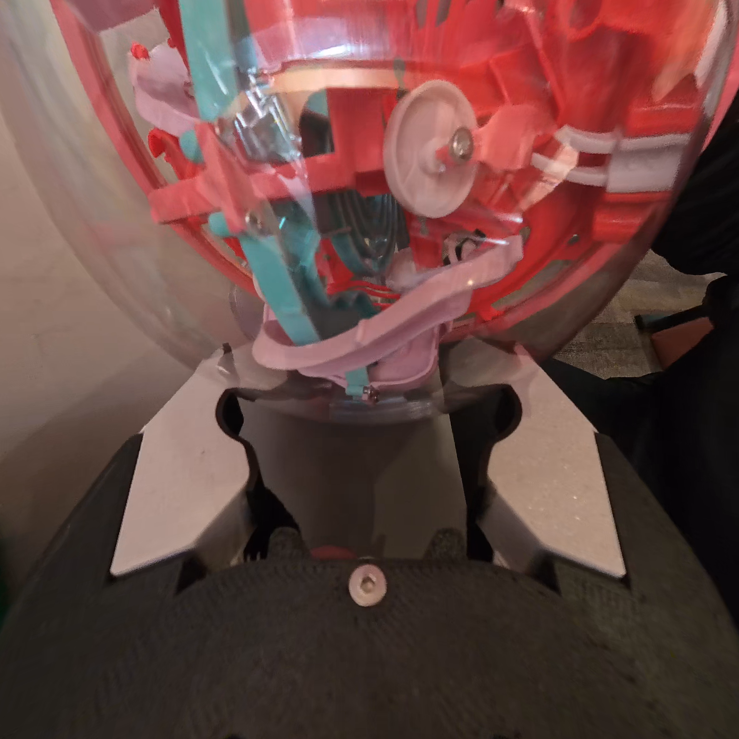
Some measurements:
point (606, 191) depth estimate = 64 mm
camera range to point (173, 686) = 40 mm
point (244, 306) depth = 75 mm
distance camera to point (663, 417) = 257 mm
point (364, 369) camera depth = 83 mm
